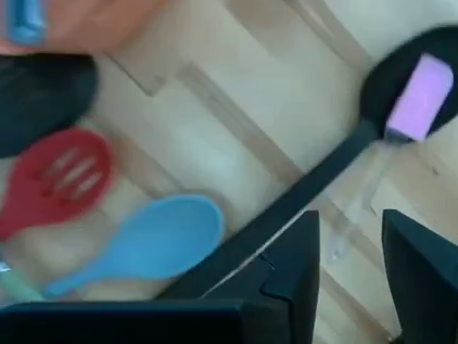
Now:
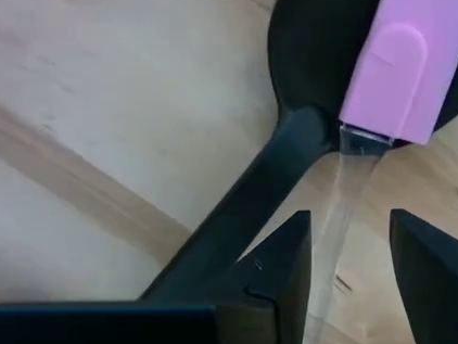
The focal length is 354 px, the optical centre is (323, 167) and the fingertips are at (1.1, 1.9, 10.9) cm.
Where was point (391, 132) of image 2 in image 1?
[408, 134]
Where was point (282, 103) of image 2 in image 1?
[362, 116]
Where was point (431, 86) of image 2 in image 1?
[427, 115]
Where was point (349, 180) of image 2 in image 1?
[383, 157]
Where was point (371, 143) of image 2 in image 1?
[399, 137]
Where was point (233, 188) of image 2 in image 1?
[326, 156]
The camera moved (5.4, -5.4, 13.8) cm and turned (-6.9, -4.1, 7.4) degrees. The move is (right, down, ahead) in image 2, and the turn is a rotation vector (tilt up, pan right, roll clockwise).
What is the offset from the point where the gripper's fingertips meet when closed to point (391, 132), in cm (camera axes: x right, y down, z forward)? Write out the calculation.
In image 1: (408, 134)
Lens distortion: small
With the camera's turn undone = (408, 134) rotated by (6.9, 4.1, -7.4) degrees = (429, 76)
Shift in y = 76 - 132 = -56 px
Pixels from centre = 76 - 167 = -91 px
Depth = (focal length * move down - pixels from centre * move ahead) / shift = (354 * (-5.4) - (-91) * 13.8) / (-56) = (-1911.6 - (-1255.8)) / (-56) = -655.8 / (-56) = 11.7 cm
Right of the camera = (x - centre x) * depth / focal length = (391 - 323) * 11.7 / 354 = 2.2 cm
Down from the camera = (y - centre y) * depth / focal length = (132 - 167) * 11.7 / 354 = -1.2 cm
From the fingertips = (right, down, depth) - fingertips = (2.2, -1.2, 11.7) - (1.1, 1.9, 10.9) = (1.1, -3.1, 0.8) cm
If I closed now, would that point be between the fingertips? no
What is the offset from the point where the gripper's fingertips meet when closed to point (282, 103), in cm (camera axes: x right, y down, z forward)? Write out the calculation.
In image 1: (362, 116)
Lens distortion: small
With the camera's turn undone = (362, 116) rotated by (6.9, 4.1, -7.4) degrees = (379, 64)
Shift in x = 379 - 282 = 97 px
Pixels from centre = 379 - 323 = 56 px
Depth = (focal length * move right - pixels from centre * move ahead) / shift = (354 * 5.4 - 56 * 13.8) / 97 = (1911.6 - 772.8) / 97 = 1138.8 / 97 = 11.7 cm
Right of the camera = (x - centre x) * depth / focal length = (282 - 323) * 11.7 / 354 = -1.4 cm
Down from the camera = (y - centre y) * depth / focal length = (103 - 167) * 11.7 / 354 = -2.1 cm
From the fingertips = (right, down, depth) - fingertips = (-1.4, -2.1, 11.7) - (1.1, 1.9, 10.9) = (-2.5, -4.0, 0.8) cm
If I closed now, would that point be between the fingertips? no
